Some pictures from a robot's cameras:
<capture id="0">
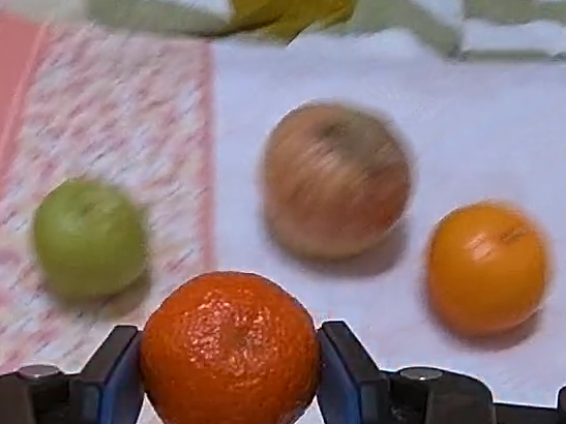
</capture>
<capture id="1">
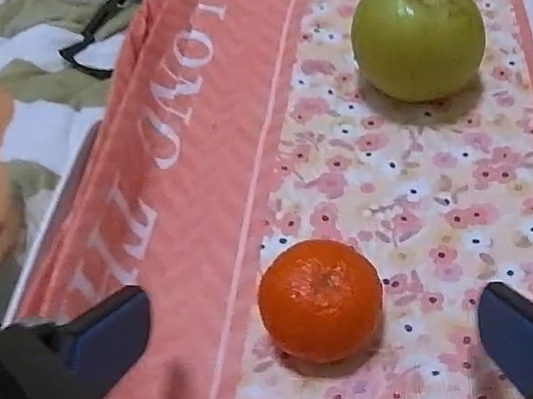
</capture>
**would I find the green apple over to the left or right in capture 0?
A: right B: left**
B: left

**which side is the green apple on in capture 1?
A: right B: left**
A: right

